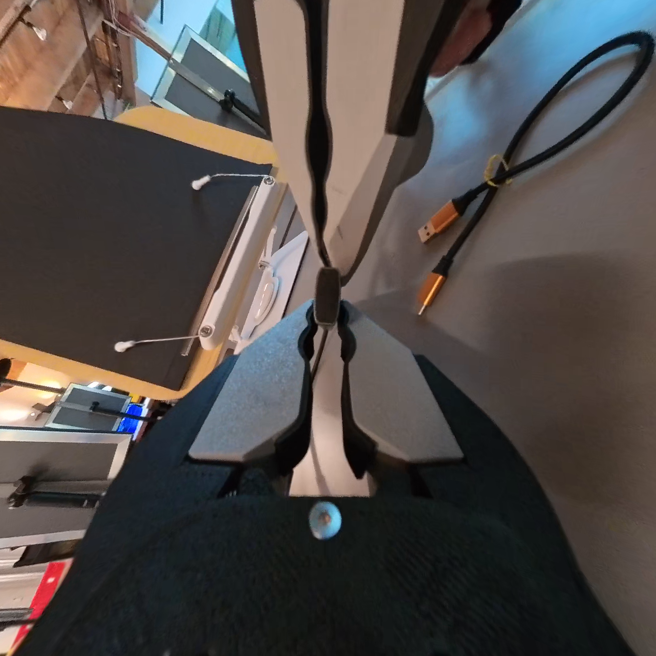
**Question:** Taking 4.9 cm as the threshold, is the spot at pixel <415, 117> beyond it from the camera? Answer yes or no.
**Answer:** yes

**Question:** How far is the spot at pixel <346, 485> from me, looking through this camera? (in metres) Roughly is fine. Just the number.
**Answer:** 0.18

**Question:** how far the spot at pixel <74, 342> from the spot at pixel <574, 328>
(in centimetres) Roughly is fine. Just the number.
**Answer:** 40

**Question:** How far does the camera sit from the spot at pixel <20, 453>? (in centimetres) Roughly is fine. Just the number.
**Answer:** 54

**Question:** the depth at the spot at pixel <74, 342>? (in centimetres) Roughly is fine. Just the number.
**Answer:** 28

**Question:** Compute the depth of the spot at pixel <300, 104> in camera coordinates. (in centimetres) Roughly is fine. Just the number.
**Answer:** 10

